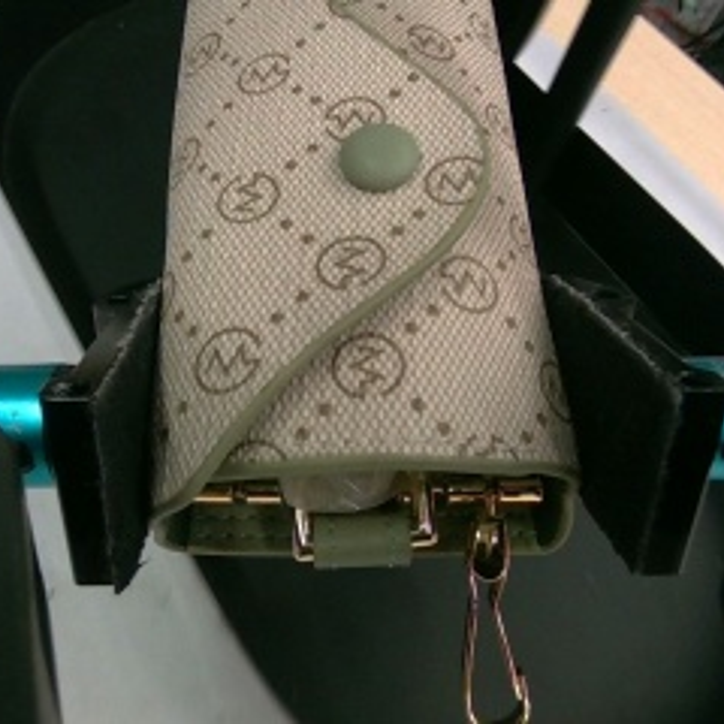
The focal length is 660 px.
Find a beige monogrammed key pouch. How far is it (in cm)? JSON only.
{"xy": [360, 369], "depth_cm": 8.2}
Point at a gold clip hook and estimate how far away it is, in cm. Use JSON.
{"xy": [490, 550], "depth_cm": 8.9}
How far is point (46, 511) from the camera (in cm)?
16.1
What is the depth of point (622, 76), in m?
0.274
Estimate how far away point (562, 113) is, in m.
0.176
